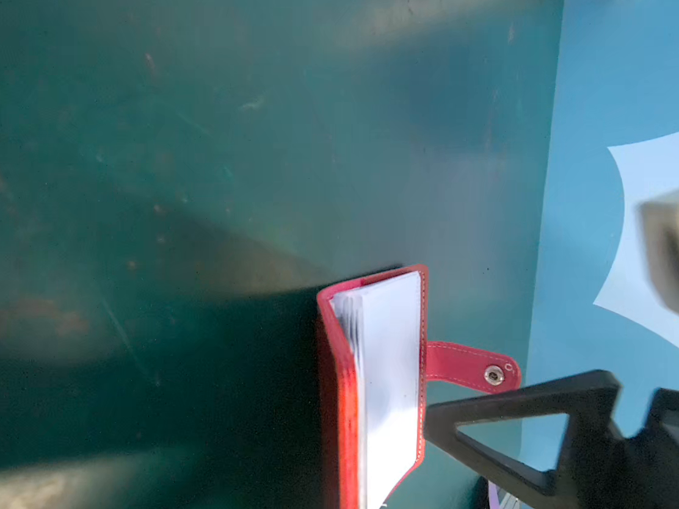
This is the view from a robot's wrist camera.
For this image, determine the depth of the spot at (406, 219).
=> about 19.4 centimeters
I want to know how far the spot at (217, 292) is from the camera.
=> about 10.3 centimeters
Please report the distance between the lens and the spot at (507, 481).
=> about 17.6 centimeters
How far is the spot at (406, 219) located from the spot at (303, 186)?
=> about 7.8 centimeters
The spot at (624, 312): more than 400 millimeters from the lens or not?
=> yep
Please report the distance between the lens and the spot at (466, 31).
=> about 24.6 centimeters
